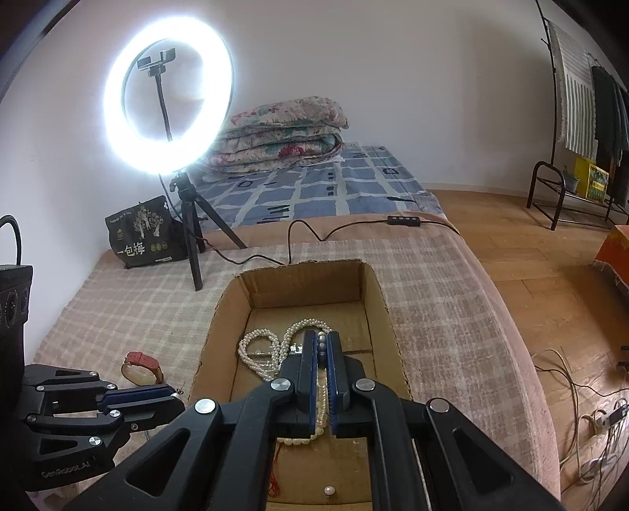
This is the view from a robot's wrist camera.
| farther from camera (pixel (125,337) vs pixel (133,267)) | Pixel (133,267). |
| pixel (231,283) behind pixel (279,401) (depth) | 21.0 cm. |
| lens-to-pixel (471,327) distance | 24.7 cm. |
| viewer distance to pixel (388,276) | 35.4 cm. |
| d(pixel (231,283), pixel (471,327)) | 30.0 cm. |
